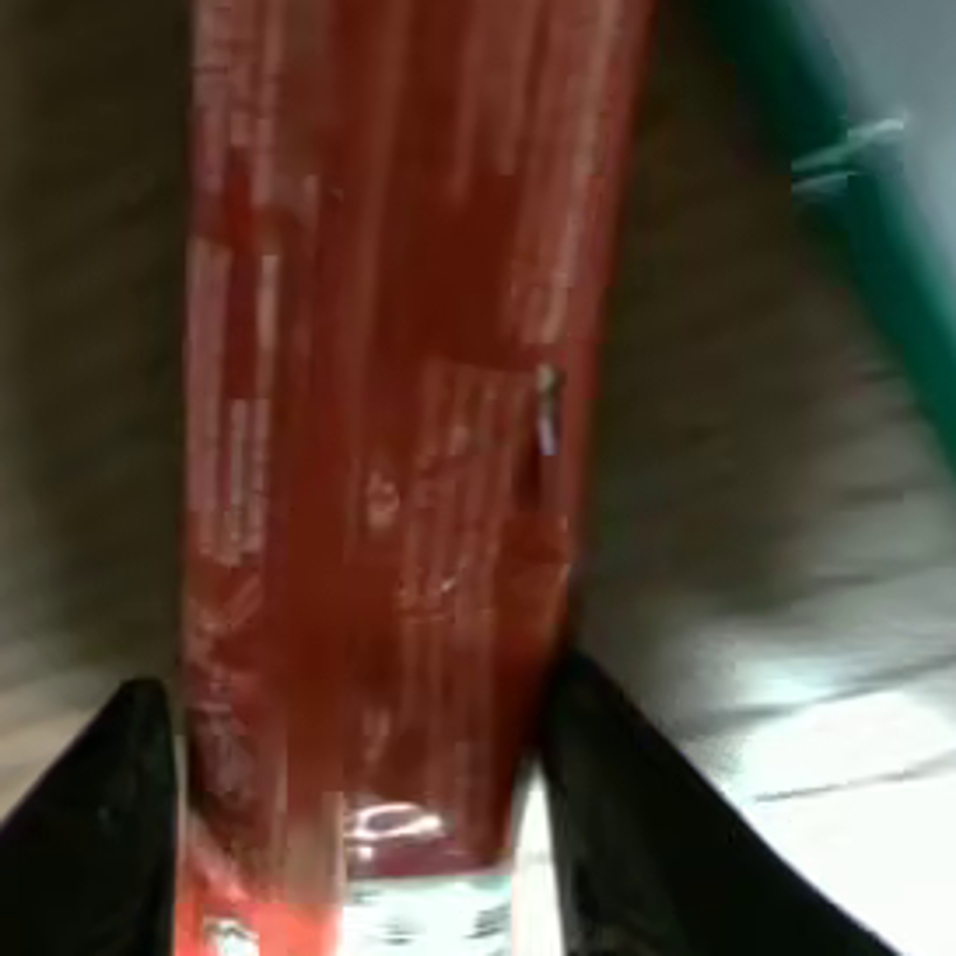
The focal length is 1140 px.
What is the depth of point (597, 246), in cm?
7.7
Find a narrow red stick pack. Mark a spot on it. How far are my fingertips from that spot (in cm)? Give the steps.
Where the fingertips would meet: pixel (330, 769), depth ≈ 9.5 cm
Narrow red stick pack: pixel (414, 253), depth ≈ 7.3 cm
Ahead = object depth - fingertip depth = 7.3 - 9.5 = -2.2 cm
Right of the fingertips ≈ 0.6 cm
Down from the fingertips ≈ -4.1 cm
Straight-line distance = √(ahead² + right² + down²) = √((-2.2)² + 0.6² + (-4.1)²) = 4.7 cm
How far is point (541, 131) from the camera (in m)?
0.072
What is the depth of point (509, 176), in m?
0.073
